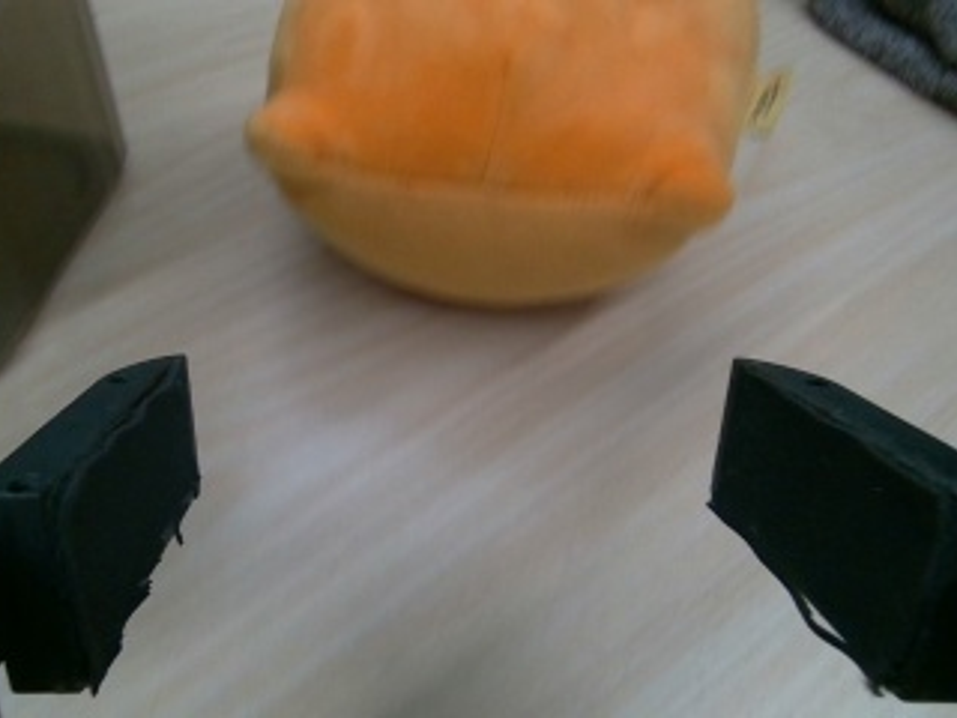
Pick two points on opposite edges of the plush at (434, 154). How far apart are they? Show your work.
Physical size ≈ 11.4 cm
Endpoints: (255, 154), (734, 154)
Size in the image = 734 - 255 = 479 px
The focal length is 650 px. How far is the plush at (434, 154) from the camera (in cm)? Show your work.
Depth = focal length · physical size / size in the image = 650 · 11.4 / 479 = 15.5 cm
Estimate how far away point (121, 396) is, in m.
0.077
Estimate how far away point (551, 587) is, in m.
0.155
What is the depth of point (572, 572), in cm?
15.8
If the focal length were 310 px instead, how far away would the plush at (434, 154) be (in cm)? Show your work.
Depth = focal length · physical size / size in the image = 310 · 11.4 / 479 = 7.4 cm
